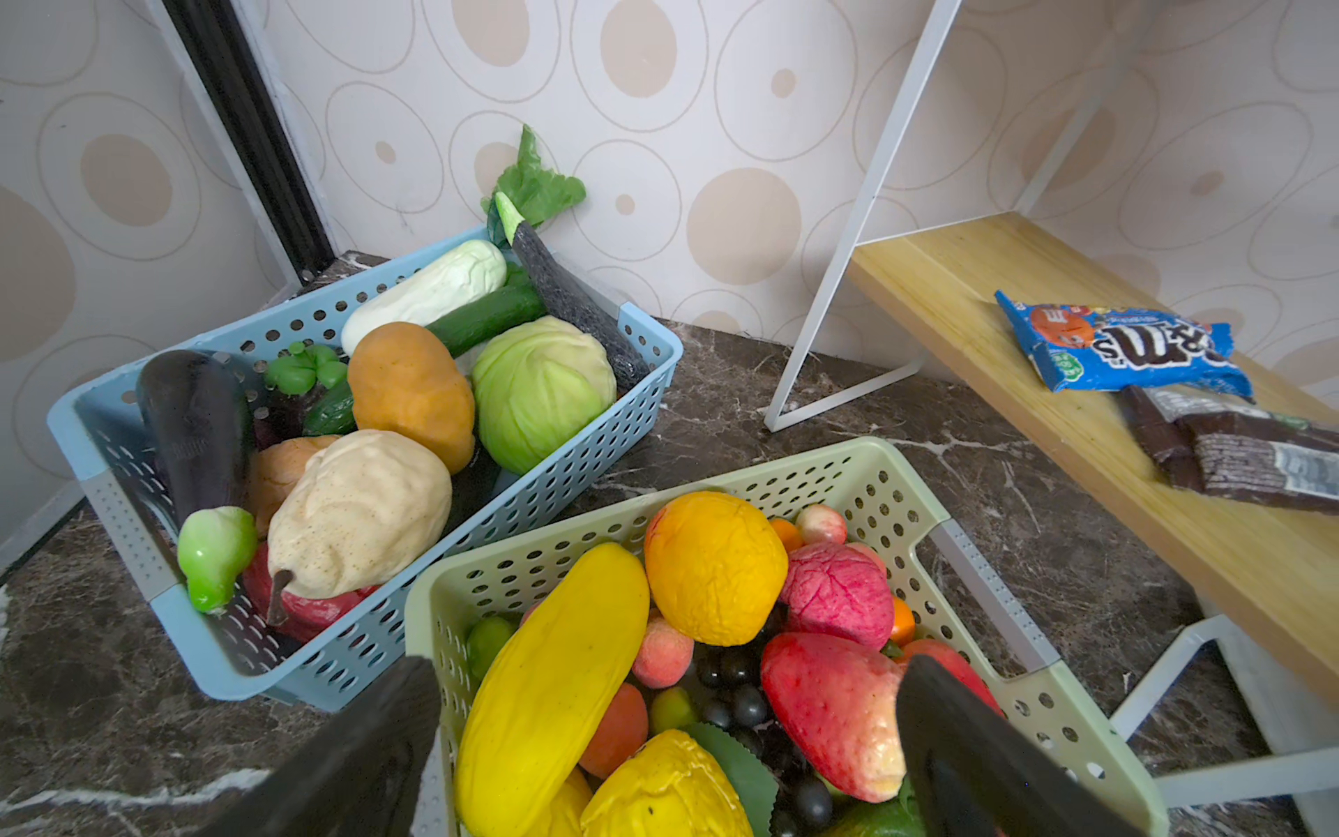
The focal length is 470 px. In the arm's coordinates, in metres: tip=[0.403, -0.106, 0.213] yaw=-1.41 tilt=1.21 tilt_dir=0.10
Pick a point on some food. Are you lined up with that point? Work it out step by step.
Food: pixel (713, 547)
Spot straight below the gripper: (604, 782)
Offset right in the image ~ 0.041 m
Offset up in the image ~ 0.080 m
Image right, in the arm's axes = (cos(yaw), sin(yaw)) = (cos(-1.41), sin(-1.41)) = (0.160, -0.987)
Image up, in the arm's axes = (-sin(yaw), cos(yaw)) = (0.987, 0.160)
Move = offset right * image right + offset up * image up = 0.041 * (0.160, -0.987) + 0.080 * (0.987, 0.160) = (0.086, -0.028) m
Target = tip + move = (0.403, -0.106) + (0.086, -0.028) = (0.489, -0.134) m
Length of the move = sqrt(0.086**2 + (-0.028)**2) = 0.090 m
Lined up (within 0.02 m)? 0.090 >= 0.02, so no
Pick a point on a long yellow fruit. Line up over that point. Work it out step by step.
Long yellow fruit: pixel (555, 675)
Spot straight below the gripper: (604, 782)
Offset right in the image ~ -0.025 m
Offset up in the image ~ 0.031 m
Image right, in the arm's axes = (cos(yaw), sin(yaw)) = (cos(-1.41), sin(-1.41)) = (0.160, -0.987)
Image up, in the arm's axes = (-sin(yaw), cos(yaw)) = (0.987, 0.160)
Move = offset right * image right + offset up * image up = -0.025 * (0.160, -0.987) + 0.031 * (0.987, 0.160) = (0.027, 0.030) m
Target = tip + move = (0.403, -0.106) + (0.027, 0.030) = (0.430, -0.076) m
Length of the move = sqrt(0.027**2 + 0.030**2) = 0.040 m
Lined up already (within 0.02 m)? 0.040 >= 0.02, so no
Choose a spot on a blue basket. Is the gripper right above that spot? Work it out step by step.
Blue basket: pixel (239, 658)
Spot straight below the gripper: (604, 782)
Offset right in the image ~ -0.155 m
Offset up in the image ~ 0.037 m
Image right, in the arm's axes = (cos(yaw), sin(yaw)) = (cos(-1.41), sin(-1.41)) = (0.160, -0.987)
Image up, in the arm's axes = (-sin(yaw), cos(yaw)) = (0.987, 0.160)
Move = offset right * image right + offset up * image up = -0.155 * (0.160, -0.987) + 0.037 * (0.987, 0.160) = (0.012, 0.159) m
Target = tip + move = (0.403, -0.106) + (0.012, 0.159) = (0.415, 0.053) m
Length of the move = sqrt(0.012**2 + 0.159**2) = 0.159 m
Lined up (within 0.02 m)? 0.159 >= 0.02, so no
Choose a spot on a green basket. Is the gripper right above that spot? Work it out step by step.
Green basket: pixel (858, 475)
Spot straight below the gripper: (604, 782)
Offset right in the image ~ 0.164 m
Offset up in the image ~ 0.165 m
Image right, in the arm's axes = (cos(yaw), sin(yaw)) = (cos(-1.41), sin(-1.41)) = (0.160, -0.987)
Image up, in the arm's axes = (-sin(yaw), cos(yaw)) = (0.987, 0.160)
Move = offset right * image right + offset up * image up = 0.164 * (0.160, -0.987) + 0.165 * (0.987, 0.160) = (0.189, -0.135) m
Target = tip + move = (0.403, -0.106) + (0.189, -0.135) = (0.592, -0.241) m
Length of the move = sqrt(0.189**2 + (-0.135)**2) = 0.232 m
Lined up (within 0.02 m)? 0.232 >= 0.02, so no
